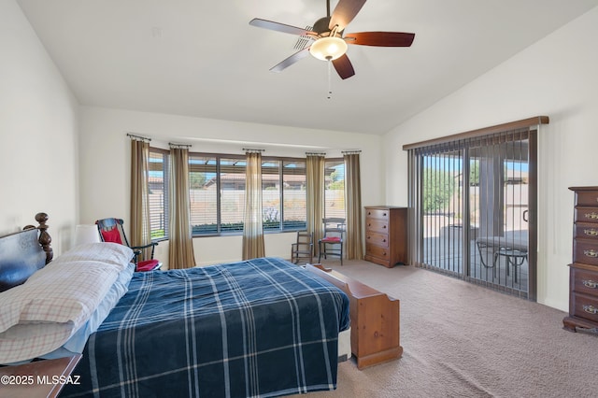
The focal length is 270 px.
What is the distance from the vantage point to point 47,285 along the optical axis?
1.31m

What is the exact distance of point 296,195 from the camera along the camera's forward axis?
18.5 feet

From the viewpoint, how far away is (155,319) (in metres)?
1.52

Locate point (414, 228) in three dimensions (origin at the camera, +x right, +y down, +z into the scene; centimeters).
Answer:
(207, 53, 490)

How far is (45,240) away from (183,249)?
2.38m

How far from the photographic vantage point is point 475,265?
13.1 feet

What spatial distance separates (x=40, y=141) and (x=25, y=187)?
1.63 feet

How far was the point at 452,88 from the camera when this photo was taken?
4.07 m

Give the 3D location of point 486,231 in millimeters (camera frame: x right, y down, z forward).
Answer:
(2615, 450, 3816)

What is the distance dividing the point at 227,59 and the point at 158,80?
935 millimetres

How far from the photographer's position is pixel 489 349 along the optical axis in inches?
90.4

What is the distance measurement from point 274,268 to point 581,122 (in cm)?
352

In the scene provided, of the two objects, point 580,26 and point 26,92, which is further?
point 580,26

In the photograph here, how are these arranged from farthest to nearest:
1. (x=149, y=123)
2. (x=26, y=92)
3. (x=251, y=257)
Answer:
(x=251, y=257) → (x=149, y=123) → (x=26, y=92)

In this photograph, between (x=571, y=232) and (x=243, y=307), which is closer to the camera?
(x=243, y=307)

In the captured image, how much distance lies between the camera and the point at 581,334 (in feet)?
8.25

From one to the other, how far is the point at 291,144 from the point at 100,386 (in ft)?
13.9

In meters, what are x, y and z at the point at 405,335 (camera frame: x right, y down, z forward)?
(0.99, 1.28, 2.55)

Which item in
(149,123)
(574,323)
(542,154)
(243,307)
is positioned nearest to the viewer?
(243,307)

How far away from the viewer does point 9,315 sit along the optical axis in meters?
1.14

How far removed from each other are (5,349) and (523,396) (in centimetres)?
283

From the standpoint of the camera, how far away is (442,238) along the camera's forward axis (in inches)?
175

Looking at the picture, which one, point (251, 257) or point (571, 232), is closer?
point (571, 232)
